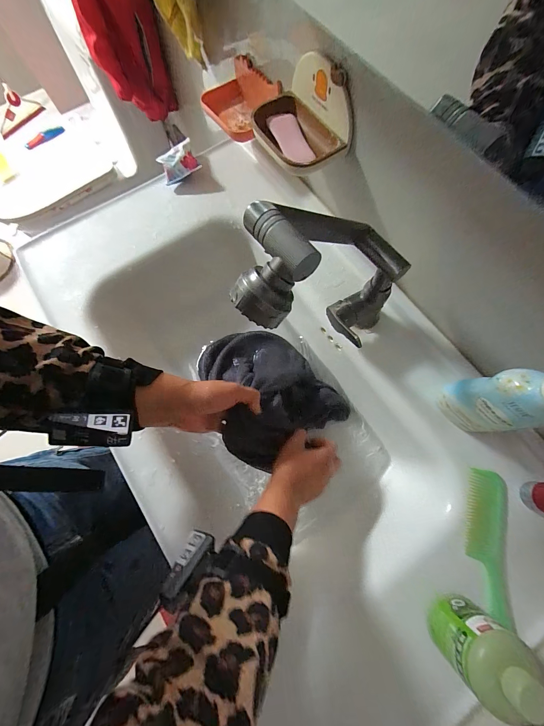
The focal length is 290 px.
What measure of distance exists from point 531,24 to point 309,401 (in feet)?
1.80

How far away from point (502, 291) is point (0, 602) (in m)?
0.81

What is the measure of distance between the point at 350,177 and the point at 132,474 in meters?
0.56

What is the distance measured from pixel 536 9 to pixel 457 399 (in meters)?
0.45

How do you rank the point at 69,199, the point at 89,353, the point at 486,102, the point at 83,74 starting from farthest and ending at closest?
the point at 83,74, the point at 69,199, the point at 486,102, the point at 89,353

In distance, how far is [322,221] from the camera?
0.930 feet

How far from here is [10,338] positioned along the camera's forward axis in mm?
266

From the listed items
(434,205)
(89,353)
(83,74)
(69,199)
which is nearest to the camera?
(89,353)

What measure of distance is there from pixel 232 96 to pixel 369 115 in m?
0.31

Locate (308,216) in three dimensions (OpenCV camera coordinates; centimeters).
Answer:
(3.3, -13.2, 26.4)

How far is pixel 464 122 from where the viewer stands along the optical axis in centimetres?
39.3

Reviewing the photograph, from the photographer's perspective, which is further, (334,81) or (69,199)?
(69,199)

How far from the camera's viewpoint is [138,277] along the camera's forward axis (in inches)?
21.05

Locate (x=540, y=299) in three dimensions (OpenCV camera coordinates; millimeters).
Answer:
(533, -127, 579)

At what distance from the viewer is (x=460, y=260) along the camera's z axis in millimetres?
590

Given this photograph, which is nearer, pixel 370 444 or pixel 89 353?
pixel 89 353

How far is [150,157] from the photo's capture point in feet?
3.35

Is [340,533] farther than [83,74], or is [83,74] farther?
[83,74]

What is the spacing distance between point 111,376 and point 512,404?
0.42m

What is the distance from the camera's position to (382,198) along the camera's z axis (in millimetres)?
509

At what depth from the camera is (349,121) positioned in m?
0.38

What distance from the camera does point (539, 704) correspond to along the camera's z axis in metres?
0.25

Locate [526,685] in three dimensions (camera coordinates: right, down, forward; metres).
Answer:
(0.220, 0.279, 0.252)
